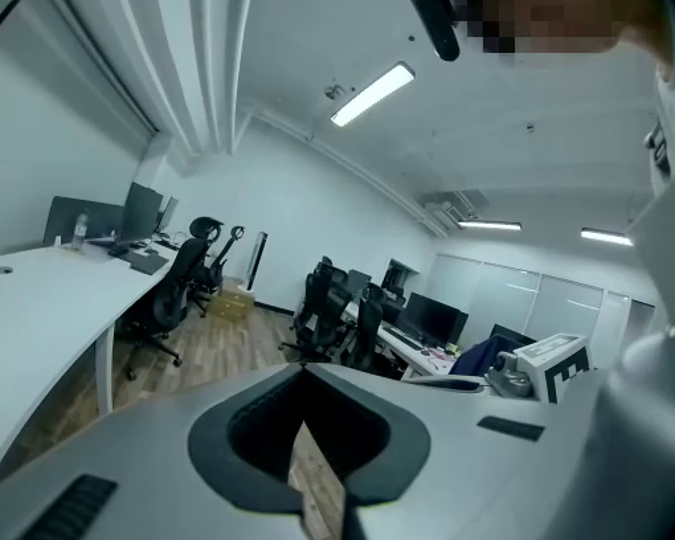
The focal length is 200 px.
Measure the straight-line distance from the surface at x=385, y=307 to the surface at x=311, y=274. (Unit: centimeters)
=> Approx. 102.6 cm
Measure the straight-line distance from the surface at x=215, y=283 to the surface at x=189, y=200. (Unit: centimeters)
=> Approx. 132.8 cm
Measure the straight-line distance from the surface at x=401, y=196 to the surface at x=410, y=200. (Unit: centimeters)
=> Approx. 28.2 cm
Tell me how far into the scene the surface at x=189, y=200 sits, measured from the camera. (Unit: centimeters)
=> Approx. 225.8 cm
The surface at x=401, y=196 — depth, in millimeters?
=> Approx. 3671 mm
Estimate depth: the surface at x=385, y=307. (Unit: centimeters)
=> Approx. 241.1 cm
